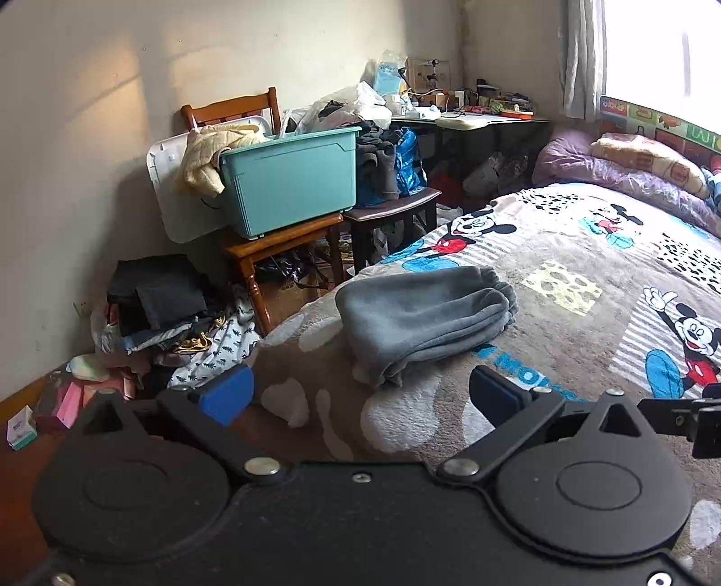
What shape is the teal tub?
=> It is roughly rectangular, with an open top.
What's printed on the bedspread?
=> Mickey Mouse figures, spots and stripes
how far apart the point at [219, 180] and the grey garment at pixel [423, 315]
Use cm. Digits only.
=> 72.3
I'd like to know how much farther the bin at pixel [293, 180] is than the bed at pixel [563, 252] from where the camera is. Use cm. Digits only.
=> 33.5
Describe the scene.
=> A cluttered bedroom is seen from above a dark gripper, with sunlight coming through a window. A folded grey cloth lies on a bed with a cartoon-patterned cover. Beside it, a teal tub sits on a wooden chair, with a cluttered desk behind and a pile of clothes on the floor.
